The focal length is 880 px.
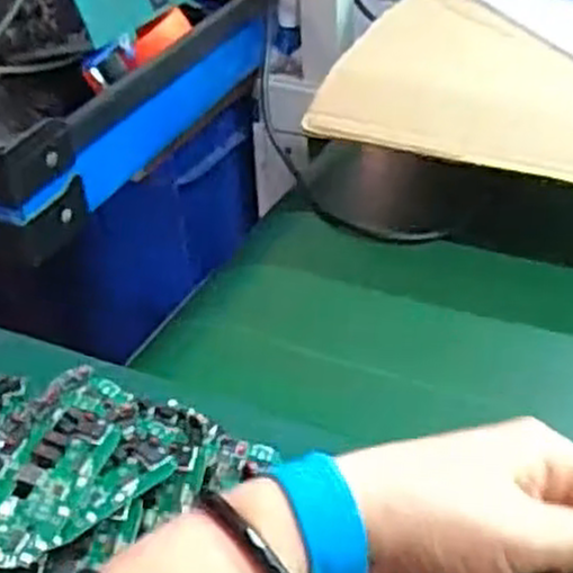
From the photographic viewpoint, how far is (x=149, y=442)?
1.474ft

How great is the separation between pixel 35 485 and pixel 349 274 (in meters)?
0.34

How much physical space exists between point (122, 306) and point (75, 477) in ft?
1.75

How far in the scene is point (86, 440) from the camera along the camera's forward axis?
430 millimetres

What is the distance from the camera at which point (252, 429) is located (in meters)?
0.62

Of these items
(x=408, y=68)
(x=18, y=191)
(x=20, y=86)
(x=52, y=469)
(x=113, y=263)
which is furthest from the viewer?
(x=113, y=263)

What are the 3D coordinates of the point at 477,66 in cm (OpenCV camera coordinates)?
(14.6, -16.6, 68.0)

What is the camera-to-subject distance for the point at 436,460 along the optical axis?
0.29 meters

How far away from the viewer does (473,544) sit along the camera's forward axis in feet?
0.89

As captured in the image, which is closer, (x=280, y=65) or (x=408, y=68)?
(x=408, y=68)

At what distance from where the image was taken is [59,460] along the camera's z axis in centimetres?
41.9

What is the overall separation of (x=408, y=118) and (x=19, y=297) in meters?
0.46

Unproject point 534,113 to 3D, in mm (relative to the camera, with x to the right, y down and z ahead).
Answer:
(179, -124, 640)

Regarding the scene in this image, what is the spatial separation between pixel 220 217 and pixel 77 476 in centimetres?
56.0

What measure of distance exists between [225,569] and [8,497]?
18.3cm

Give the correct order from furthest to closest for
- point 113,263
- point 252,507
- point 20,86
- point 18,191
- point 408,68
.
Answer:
point 113,263 > point 20,86 > point 408,68 > point 18,191 > point 252,507

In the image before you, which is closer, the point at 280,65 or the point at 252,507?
the point at 252,507

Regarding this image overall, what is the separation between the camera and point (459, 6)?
2.455 ft

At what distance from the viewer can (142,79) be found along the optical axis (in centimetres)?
70.1

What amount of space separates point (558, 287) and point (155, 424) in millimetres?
330

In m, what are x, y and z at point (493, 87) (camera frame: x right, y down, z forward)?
(0.154, -0.148, 0.664)

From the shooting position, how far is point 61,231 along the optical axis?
0.65 m
